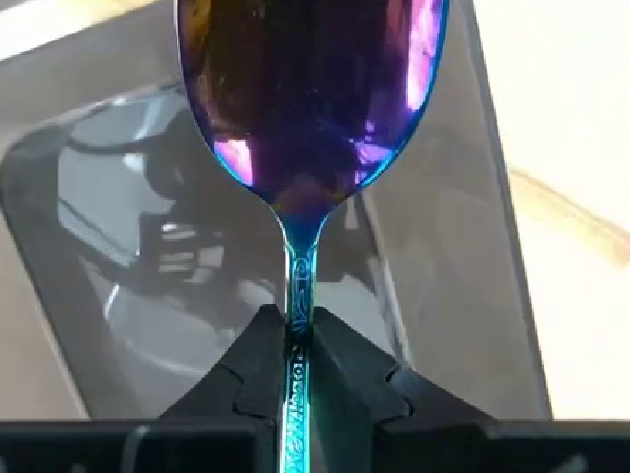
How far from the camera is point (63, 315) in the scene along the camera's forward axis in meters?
0.16

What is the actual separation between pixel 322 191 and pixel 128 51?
0.345ft

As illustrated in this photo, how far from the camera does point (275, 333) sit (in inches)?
3.47

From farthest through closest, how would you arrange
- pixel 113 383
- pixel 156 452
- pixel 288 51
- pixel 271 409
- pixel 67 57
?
pixel 113 383 → pixel 67 57 → pixel 288 51 → pixel 271 409 → pixel 156 452

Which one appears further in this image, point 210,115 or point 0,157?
point 0,157

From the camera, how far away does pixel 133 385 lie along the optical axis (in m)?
0.17

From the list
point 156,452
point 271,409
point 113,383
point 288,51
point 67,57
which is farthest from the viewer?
point 113,383

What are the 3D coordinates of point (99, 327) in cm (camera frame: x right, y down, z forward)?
(-8.2, 3.5, 16.6)

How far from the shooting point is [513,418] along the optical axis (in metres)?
0.19

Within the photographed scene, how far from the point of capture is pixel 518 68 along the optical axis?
6.55 inches

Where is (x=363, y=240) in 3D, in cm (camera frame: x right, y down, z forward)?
(1.7, 0.1, 17.0)

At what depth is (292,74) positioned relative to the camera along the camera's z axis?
0.09 meters

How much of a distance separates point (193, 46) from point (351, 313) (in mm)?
118

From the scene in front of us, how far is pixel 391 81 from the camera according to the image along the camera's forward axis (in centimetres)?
8.8

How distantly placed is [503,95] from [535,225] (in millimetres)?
48

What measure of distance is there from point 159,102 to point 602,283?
0.17 m

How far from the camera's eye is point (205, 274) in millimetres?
167

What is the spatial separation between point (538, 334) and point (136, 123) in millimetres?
167

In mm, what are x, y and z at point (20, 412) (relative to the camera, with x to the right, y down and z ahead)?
(-119, 71, 170)

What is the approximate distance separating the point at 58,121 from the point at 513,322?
0.18 meters

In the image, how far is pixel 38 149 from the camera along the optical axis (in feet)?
0.51

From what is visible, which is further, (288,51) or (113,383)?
(113,383)

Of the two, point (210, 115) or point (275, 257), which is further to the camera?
point (275, 257)
